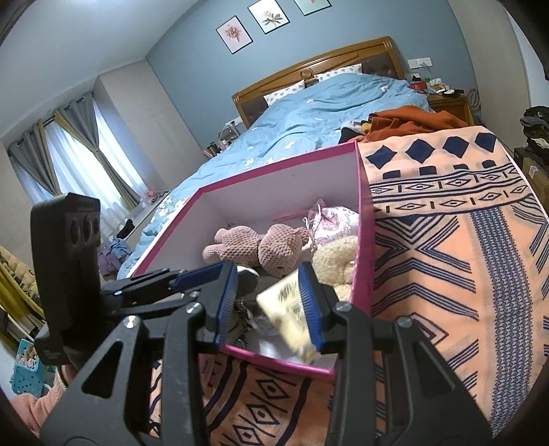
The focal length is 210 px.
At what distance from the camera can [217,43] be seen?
1.743m

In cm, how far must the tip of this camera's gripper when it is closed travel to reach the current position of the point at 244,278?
2.6

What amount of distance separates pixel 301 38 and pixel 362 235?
216.8 cm

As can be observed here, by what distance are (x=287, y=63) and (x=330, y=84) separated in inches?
25.01

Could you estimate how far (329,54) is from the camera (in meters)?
1.450

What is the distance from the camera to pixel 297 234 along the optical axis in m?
0.253

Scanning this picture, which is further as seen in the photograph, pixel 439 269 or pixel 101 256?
pixel 101 256

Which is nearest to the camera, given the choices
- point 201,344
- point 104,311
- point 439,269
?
point 201,344

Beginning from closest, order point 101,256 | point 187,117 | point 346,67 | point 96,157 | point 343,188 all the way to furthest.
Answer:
1. point 343,188
2. point 346,67
3. point 101,256
4. point 96,157
5. point 187,117

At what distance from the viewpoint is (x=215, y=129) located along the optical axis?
2.597 meters

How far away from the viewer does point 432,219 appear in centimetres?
20.9

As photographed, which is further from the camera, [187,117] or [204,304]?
[187,117]

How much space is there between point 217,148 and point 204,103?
2.149 feet

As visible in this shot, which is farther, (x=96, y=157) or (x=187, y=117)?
(x=187, y=117)

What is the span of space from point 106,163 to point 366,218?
9.337 ft

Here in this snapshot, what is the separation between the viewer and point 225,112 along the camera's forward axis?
236.7 centimetres

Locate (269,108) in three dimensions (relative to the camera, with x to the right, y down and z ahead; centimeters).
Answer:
(3.8, -99.2, 178.6)

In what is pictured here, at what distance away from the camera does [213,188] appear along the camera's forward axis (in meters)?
0.376

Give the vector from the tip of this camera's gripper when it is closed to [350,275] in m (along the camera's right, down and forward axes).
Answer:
(0.075, 0.018, 0.044)

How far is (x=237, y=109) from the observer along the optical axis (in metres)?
2.201

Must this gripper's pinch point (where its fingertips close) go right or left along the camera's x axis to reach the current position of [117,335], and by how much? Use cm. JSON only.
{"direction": "left", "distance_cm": 5.4}

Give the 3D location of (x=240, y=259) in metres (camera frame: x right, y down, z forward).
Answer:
(-0.031, 0.055, 0.258)

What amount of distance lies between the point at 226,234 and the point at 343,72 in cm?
178.3

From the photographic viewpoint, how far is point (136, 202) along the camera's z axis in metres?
2.355

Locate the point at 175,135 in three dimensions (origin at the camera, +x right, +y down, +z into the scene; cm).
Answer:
(-124.9, -110.2, 258.4)

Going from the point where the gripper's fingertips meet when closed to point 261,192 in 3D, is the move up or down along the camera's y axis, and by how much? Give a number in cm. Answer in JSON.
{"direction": "up", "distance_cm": 7.2}

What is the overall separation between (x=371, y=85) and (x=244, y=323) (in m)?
1.666
